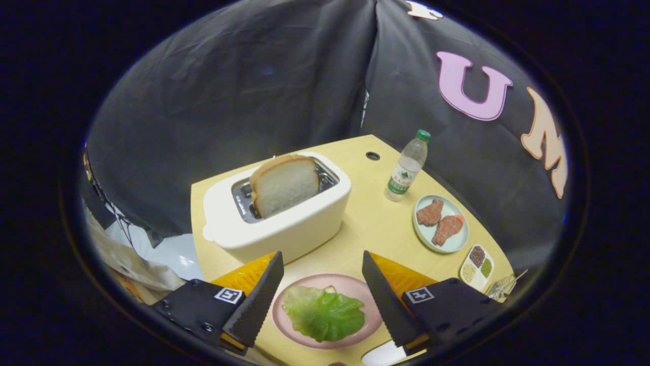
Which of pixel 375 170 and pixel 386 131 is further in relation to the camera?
pixel 386 131

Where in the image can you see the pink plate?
[286, 326]

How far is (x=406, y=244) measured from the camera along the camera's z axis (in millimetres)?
350

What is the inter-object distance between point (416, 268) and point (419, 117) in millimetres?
603

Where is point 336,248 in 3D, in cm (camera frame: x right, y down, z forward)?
(1.6, 14.4, 33.7)

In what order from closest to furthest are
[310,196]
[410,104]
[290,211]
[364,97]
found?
[290,211] < [310,196] < [410,104] < [364,97]

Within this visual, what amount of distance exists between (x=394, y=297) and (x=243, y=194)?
0.22 metres

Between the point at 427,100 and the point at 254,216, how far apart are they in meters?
0.68

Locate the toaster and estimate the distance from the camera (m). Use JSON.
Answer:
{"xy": [284, 223], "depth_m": 0.181}

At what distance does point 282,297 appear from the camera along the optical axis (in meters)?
0.22

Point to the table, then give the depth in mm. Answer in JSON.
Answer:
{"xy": [371, 223], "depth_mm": 389}

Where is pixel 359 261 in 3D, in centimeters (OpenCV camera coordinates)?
(6.3, 17.5, 31.9)

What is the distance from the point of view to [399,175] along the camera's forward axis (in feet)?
1.24

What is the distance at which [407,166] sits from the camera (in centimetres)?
35.4

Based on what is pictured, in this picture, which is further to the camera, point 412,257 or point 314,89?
point 314,89

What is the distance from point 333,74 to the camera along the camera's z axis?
1.787ft

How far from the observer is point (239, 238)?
15.5 centimetres

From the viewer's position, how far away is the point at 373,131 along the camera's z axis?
782 mm

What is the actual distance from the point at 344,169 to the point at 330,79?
47.0cm

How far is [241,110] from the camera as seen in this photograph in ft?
1.64
